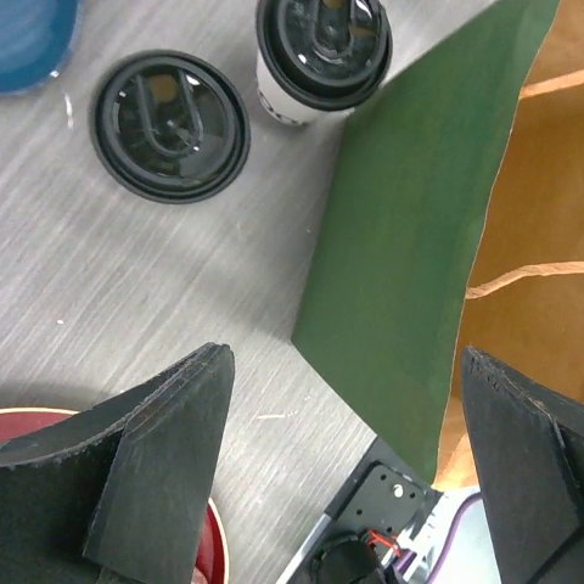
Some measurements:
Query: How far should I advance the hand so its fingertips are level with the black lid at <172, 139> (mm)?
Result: 160
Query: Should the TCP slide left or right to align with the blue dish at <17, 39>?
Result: left
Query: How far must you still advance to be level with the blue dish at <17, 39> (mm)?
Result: 269
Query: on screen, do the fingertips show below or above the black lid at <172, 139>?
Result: below
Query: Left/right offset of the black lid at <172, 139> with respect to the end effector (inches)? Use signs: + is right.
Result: -3.9
